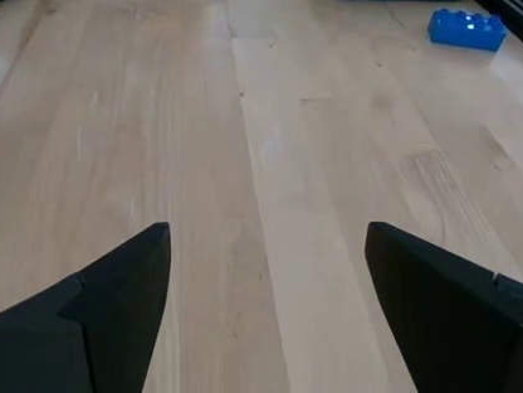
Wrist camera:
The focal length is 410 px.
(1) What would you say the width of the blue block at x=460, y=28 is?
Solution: My estimate is 32 millimeters.
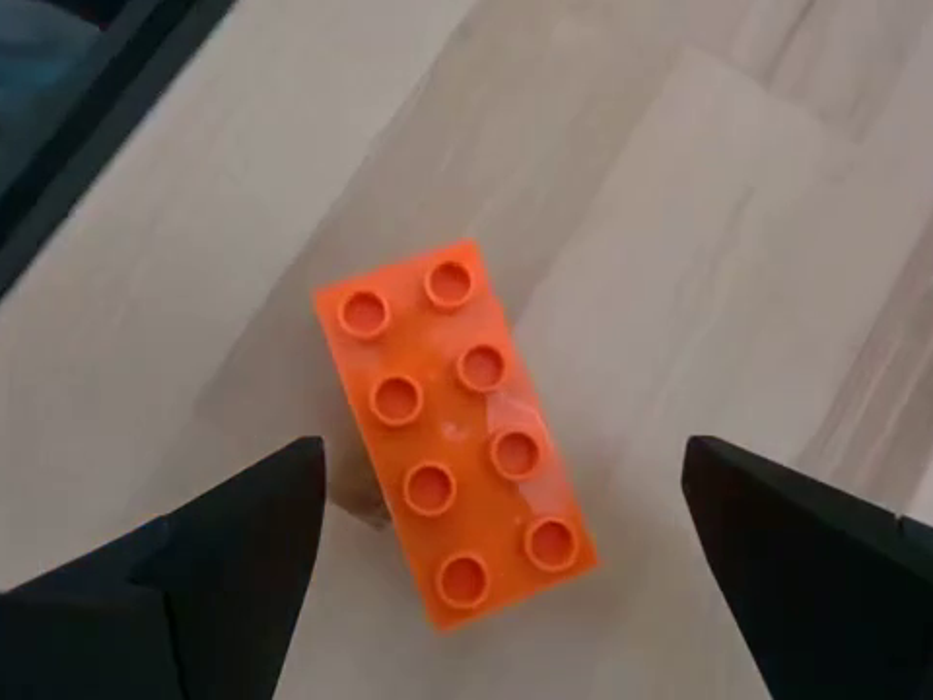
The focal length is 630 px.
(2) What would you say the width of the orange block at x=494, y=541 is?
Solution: My estimate is 30 millimeters.
